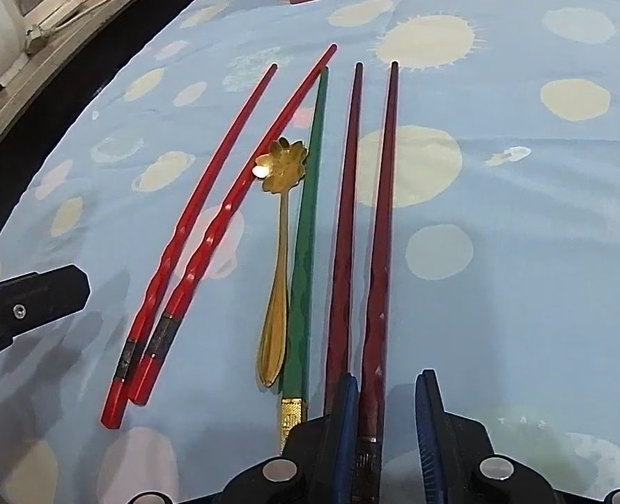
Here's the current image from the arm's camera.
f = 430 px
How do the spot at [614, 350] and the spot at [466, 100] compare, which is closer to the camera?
The spot at [614, 350]
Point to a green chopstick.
[308, 230]
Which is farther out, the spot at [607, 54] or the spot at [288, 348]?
The spot at [607, 54]
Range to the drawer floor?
Can't see any drawer floor
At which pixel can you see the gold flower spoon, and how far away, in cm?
[283, 164], 20.2cm
